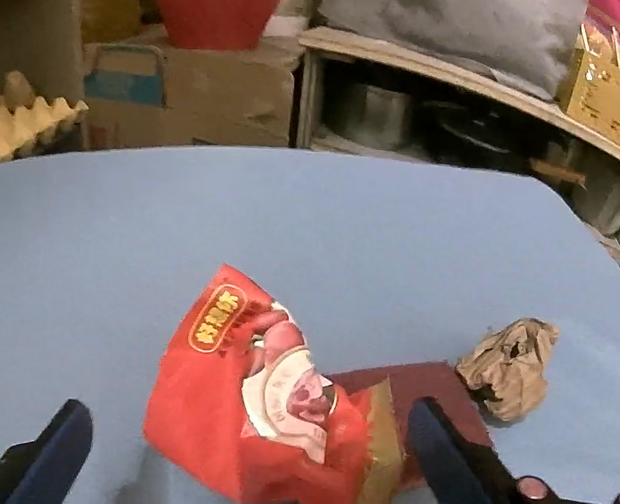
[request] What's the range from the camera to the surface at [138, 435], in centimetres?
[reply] Approximately 13.6 centimetres.
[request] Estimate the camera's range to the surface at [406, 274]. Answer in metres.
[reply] Roughly 0.241 metres from the viewpoint.
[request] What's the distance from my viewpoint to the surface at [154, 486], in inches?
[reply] Roughly 4.8 inches from the viewpoint.
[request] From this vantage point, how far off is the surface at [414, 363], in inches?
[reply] Roughly 7.5 inches from the viewpoint.
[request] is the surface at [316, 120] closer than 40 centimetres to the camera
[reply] no
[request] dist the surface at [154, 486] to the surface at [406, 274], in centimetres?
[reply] Close to 17.8 centimetres.
